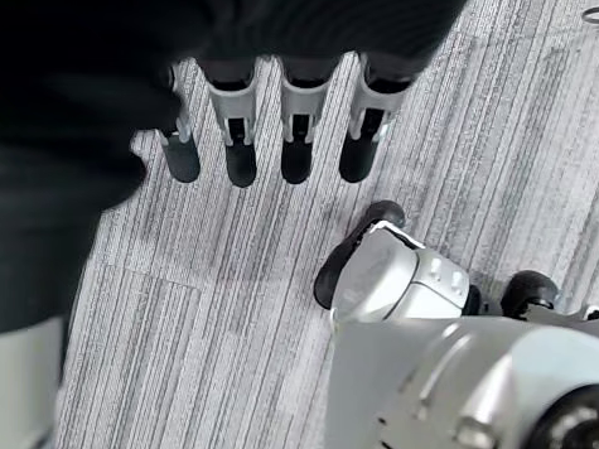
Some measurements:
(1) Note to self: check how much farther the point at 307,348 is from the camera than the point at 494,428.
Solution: ~456 millimeters
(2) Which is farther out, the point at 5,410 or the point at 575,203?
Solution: the point at 575,203
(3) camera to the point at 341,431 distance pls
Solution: ~183 millimeters
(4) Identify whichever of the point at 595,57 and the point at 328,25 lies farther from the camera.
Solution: the point at 595,57
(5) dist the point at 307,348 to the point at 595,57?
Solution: ~555 millimeters
